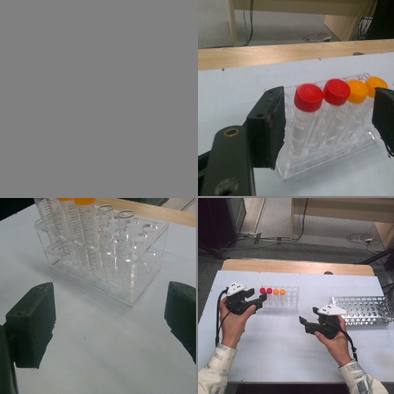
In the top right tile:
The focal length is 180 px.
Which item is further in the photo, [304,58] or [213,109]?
[304,58]

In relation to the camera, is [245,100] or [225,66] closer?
[245,100]

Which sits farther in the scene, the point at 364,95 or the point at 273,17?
the point at 273,17

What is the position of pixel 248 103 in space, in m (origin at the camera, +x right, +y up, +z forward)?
(-0.072, -0.008, 0.280)

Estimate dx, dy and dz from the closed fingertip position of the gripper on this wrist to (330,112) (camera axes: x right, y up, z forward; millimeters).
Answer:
(10, -10, 40)

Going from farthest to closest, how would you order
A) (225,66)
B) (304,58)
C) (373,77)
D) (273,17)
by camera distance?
(273,17) → (304,58) → (225,66) → (373,77)

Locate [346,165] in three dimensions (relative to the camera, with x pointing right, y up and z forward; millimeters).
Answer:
(66, -89, 229)

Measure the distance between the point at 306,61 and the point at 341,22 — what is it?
5.984 feet

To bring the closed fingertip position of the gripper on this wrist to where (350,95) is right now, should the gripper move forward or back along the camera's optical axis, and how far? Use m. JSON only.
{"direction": "forward", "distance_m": 0.037}

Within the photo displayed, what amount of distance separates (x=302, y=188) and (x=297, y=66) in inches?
9.20

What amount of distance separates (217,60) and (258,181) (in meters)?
0.27

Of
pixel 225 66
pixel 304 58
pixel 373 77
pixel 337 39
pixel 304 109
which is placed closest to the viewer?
pixel 304 109

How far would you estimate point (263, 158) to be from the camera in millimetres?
78

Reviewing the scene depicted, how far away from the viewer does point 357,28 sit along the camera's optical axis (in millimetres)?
1813

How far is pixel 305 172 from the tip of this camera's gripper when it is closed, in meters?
0.14

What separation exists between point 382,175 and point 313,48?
0.34 metres

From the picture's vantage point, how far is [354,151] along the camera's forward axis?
0.24m

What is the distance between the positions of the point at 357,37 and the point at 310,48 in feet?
5.30

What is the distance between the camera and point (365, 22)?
191.1 centimetres

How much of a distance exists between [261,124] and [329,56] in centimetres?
41.3

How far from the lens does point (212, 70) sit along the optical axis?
1.050 ft

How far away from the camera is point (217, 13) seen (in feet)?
6.67

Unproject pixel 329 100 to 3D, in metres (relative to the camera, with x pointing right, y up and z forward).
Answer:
(0.027, -0.002, 0.136)

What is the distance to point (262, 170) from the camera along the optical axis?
0.693 ft

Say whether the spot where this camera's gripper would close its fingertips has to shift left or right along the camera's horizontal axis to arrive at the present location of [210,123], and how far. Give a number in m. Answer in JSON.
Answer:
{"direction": "left", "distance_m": 0.133}

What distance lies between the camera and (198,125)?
24.2 cm

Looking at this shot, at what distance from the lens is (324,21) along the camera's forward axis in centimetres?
233.8
